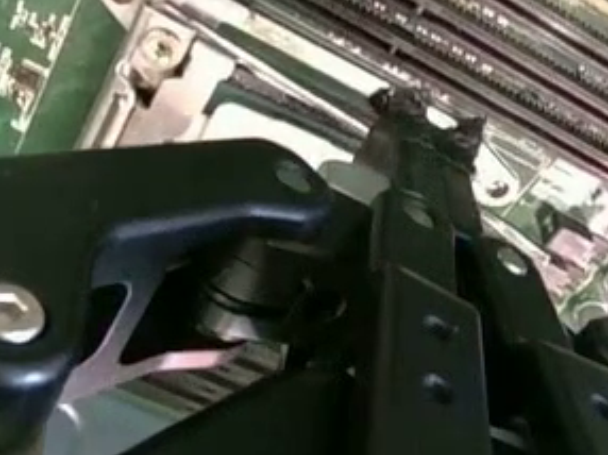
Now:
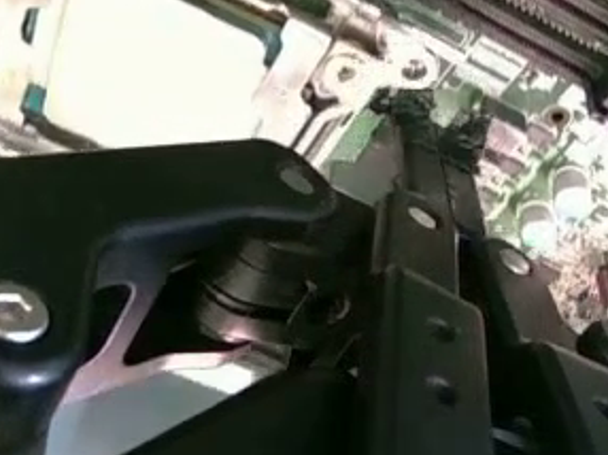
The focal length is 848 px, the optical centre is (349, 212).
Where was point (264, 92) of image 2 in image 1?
hidden
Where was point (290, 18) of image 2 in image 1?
hidden
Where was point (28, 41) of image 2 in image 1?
hidden
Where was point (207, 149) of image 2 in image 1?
on the gripper
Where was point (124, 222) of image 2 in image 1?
on the gripper
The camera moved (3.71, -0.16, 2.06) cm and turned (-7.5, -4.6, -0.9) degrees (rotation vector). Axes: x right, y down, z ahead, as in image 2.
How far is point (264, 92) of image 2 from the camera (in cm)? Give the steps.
In image 1: hidden, so can't triangulate
Depth by eye ≈ 17.1 cm
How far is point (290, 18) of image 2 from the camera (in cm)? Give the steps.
In image 1: hidden, so can't triangulate
Depth by eye ≈ 16.0 cm
